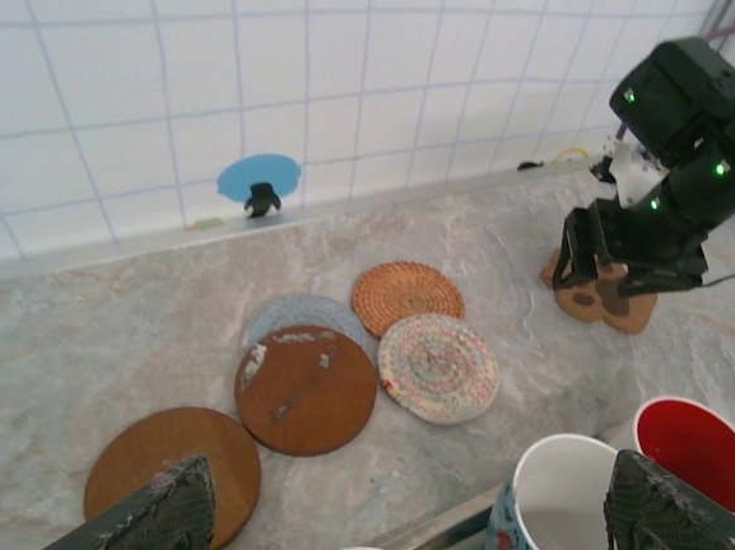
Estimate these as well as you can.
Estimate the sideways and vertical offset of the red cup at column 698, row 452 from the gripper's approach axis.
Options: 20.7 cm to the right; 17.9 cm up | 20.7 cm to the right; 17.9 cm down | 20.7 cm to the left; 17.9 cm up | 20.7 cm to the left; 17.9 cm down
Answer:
20.7 cm to the right; 17.9 cm down
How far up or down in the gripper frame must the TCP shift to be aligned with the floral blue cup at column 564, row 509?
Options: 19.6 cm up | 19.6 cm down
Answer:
19.6 cm down
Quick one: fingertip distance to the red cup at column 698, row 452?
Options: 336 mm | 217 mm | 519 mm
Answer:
336 mm
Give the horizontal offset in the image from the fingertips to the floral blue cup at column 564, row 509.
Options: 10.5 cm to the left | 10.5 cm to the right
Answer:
10.5 cm to the right
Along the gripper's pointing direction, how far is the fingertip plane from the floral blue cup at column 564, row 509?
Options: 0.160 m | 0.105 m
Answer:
0.160 m
